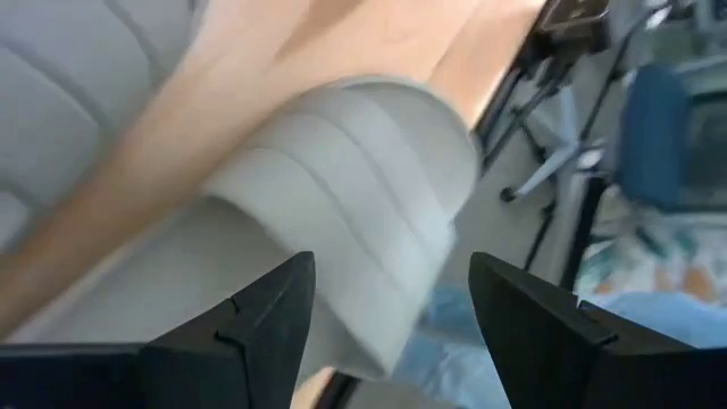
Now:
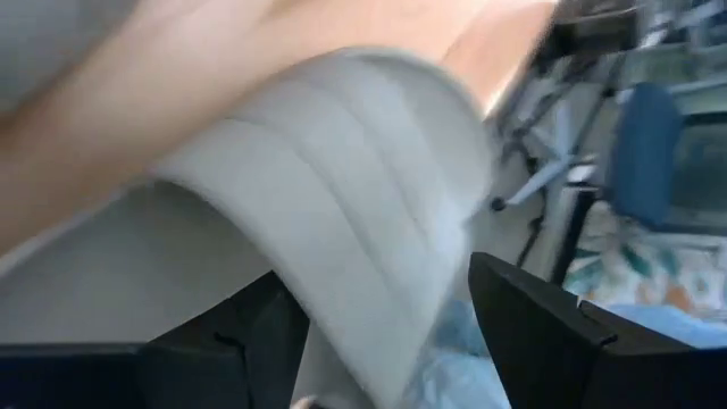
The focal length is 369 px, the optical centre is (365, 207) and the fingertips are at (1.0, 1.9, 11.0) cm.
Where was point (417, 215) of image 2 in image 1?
[409, 218]
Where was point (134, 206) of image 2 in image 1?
[186, 222]
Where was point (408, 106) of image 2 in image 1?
[399, 125]
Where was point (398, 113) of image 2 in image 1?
[390, 132]
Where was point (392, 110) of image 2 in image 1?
[385, 130]
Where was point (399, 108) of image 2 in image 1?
[391, 128]
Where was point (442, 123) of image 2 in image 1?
[427, 137]
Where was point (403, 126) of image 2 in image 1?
[395, 144]
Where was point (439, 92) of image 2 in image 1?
[427, 110]
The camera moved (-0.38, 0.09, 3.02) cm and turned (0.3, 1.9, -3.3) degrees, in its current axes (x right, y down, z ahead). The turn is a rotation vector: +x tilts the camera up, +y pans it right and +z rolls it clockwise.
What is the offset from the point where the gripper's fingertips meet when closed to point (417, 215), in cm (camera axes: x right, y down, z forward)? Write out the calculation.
Match in image 1: (409, 218)
Lens distortion: small
With the camera's turn undone = (409, 218) rotated by (-0.3, -1.9, 3.3) degrees = (396, 222)
Parallax in x = 396 - 417 = -21 px
Pixels from centre = 396 - 365 = 31 px
Depth = (focal length * move right - pixels from centre * move ahead) / parallax = (369 * (-0.38) - 31 * 3.02) / (-21) = (-140.22 - 93.62) / (-21) = -233.84 / (-21) = 11.1 cm
Right of the camera = (x - centre x) * depth / focal length = (417 - 365) * 11.1 / 369 = 1.6 cm
Down from the camera = (y - centre y) * depth / focal length = (215 - 207) * 11.1 / 369 = 0.2 cm
From the fingertips = (right, down, depth) - fingertips = (1.6, 0.2, 11.1) - (1.0, 1.9, 11.0) = (0.6, -1.7, 0.1) cm
Between the fingers? maybe
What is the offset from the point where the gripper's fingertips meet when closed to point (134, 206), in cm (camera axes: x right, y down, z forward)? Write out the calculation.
Match in image 1: (186, 222)
Lens distortion: small
With the camera's turn undone = (186, 222) rotated by (-0.3, -1.9, 3.3) degrees = (170, 213)
Parallax in x = 170 - 134 = 36 px
Pixels from centre = 170 - 365 = -195 px
Depth = (focal length * move right - pixels from centre * move ahead) / parallax = (369 * (-0.38) - (-195) * 3.02) / 36 = (-140.22 - (-588.9)) / 36 = 448.68 / 36 = 12.5 cm
Right of the camera = (x - centre x) * depth / focal length = (134 - 365) * 12.5 / 369 = -7.8 cm
Down from the camera = (y - centre y) * depth / focal length = (206 - 207) * 12.5 / 369 = 0.0 cm
From the fingertips = (right, down, depth) - fingertips = (-7.8, 0.0, 12.5) - (1.0, 1.9, 11.0) = (-8.8, -1.9, 1.5) cm
Between the fingers? no
